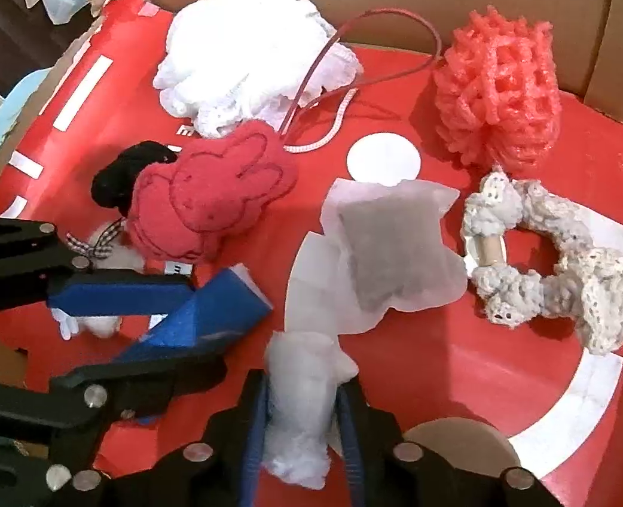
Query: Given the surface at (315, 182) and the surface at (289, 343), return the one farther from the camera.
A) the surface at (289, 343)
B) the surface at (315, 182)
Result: B) the surface at (315, 182)
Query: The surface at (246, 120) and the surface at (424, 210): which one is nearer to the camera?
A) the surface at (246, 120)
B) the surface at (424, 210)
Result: B) the surface at (424, 210)
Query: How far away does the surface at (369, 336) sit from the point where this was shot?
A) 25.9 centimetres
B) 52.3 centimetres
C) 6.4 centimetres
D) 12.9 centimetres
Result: D) 12.9 centimetres
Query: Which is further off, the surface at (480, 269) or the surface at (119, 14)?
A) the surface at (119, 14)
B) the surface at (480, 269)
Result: A) the surface at (119, 14)
